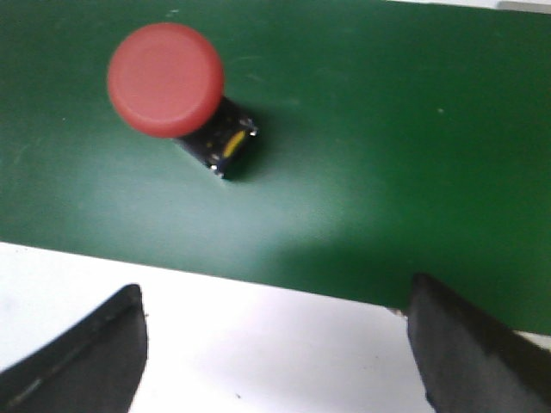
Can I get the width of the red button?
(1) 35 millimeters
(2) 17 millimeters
(1)
